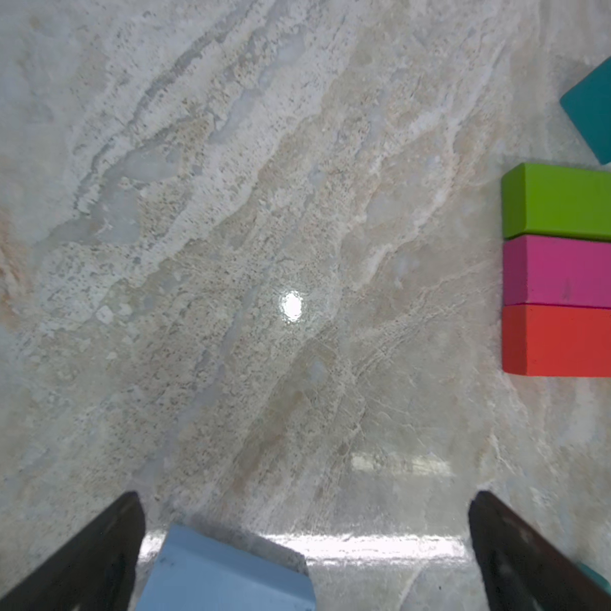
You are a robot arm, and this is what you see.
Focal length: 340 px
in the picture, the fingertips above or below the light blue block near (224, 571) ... above
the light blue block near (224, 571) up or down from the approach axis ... down
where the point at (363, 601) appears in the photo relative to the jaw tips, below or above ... below
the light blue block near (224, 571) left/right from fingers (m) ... left: 0.03
